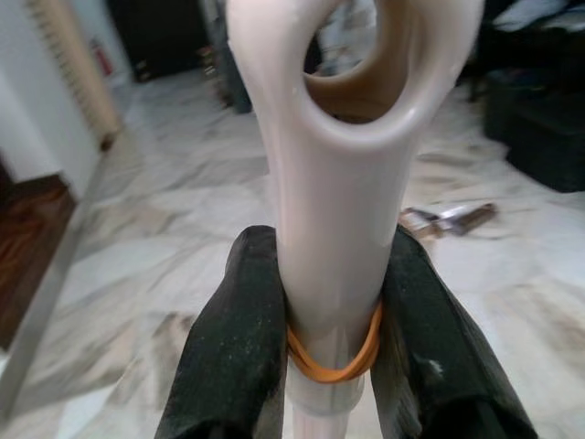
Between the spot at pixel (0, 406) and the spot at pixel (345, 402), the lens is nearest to the spot at pixel (345, 402).
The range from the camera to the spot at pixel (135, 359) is 1051 millimetres.
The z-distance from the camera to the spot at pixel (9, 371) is 1005 millimetres.
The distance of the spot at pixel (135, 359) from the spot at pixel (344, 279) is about 1161 millimetres.
